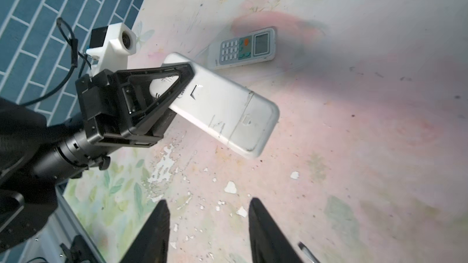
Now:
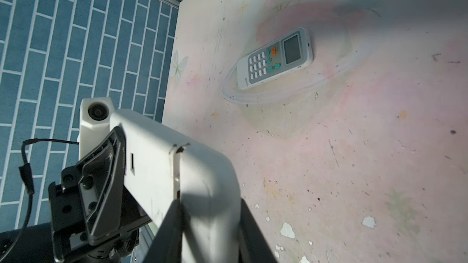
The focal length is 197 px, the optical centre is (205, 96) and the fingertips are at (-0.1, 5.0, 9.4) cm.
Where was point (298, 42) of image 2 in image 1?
[267, 39]
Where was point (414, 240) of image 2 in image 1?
[321, 184]
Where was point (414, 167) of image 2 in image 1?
[328, 136]
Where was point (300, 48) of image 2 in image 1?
[268, 44]
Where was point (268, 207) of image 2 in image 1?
[216, 170]
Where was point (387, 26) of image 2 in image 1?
[328, 43]
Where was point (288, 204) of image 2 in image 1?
[235, 166]
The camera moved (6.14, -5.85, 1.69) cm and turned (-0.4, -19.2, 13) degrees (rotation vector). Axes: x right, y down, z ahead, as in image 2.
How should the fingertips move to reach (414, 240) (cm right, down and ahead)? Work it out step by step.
Same point in image 1: (321, 184)
Lens distortion: small
Without the rotation = (321, 184) rotated by (0.4, 19.2, -13) degrees = (463, 166)
Disparity in y = 166 - 240 = -74 px
Pixels from centre = 166 - 96 = 70 px
Depth = (focal length * move down - pixels from centre * move ahead) / disparity = (197 * (-5.85) - 70 * 1.69) / (-74) = (-1152.45 - 118.3) / (-74) = -1270.75 / (-74) = 17.2 cm
Right of the camera ~ 18.3 cm
Down from the camera ~ 11.8 cm
Offset = (right, down, depth) - fingertips = (18.3, 11.8, 17.2) - (-0.1, 5.0, 9.4) = (18.4, 6.8, 7.8) cm
Is that point where the fingertips would close? no
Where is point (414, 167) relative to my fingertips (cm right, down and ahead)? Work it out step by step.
Same point in image 1: (328, 136)
Lens distortion: small
Without the rotation = (328, 136) rotated by (0.4, 19.2, -13) degrees = (458, 100)
Disparity in y = 100 - 167 = -67 px
Pixels from centre = 100 - 96 = 4 px
Depth = (focal length * move down - pixels from centre * move ahead) / disparity = (197 * (-5.85) - 4 * 1.69) / (-67) = (-1152.45 - 6.76) / (-67) = -1159.21 / (-67) = 17.3 cm
Right of the camera ~ 18.3 cm
Down from the camera ~ 5.7 cm
Offset = (right, down, depth) - fingertips = (18.3, 5.7, 17.3) - (-0.1, 5.0, 9.4) = (18.4, 0.7, 7.9) cm
Is that point where the fingertips would close? no
